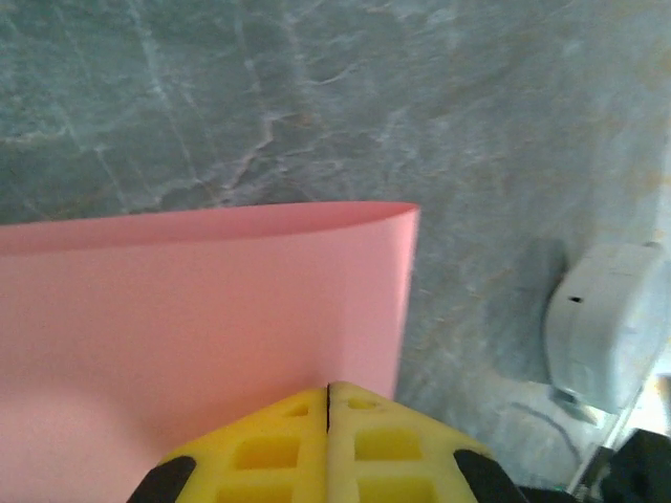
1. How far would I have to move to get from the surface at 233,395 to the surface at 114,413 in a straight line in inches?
roughly 0.9 inches
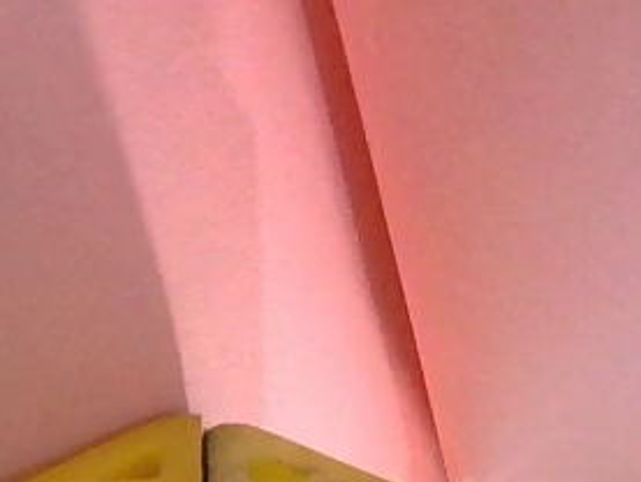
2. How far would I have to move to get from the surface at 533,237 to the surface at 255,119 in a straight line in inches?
roughly 1.3 inches
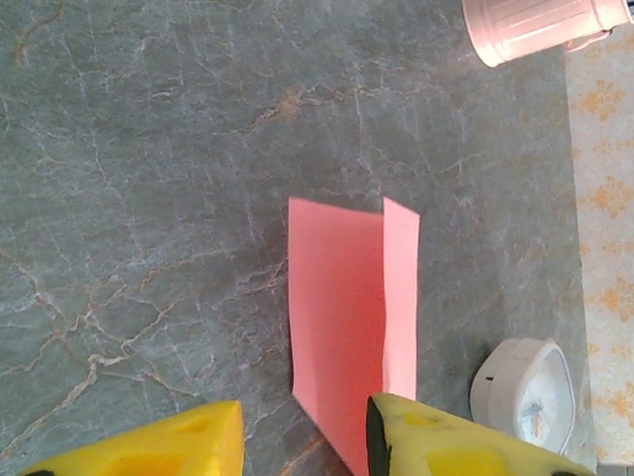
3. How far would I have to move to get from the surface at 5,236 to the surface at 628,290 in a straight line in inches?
roughly 29.5 inches
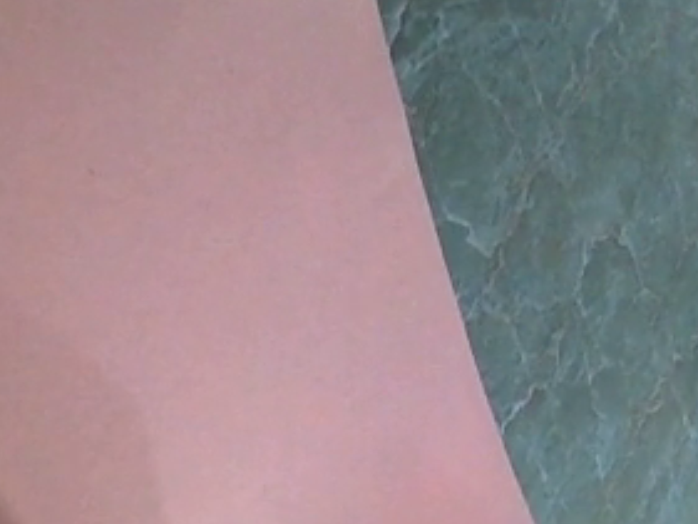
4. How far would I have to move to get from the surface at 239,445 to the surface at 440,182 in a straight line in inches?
roughly 1.9 inches
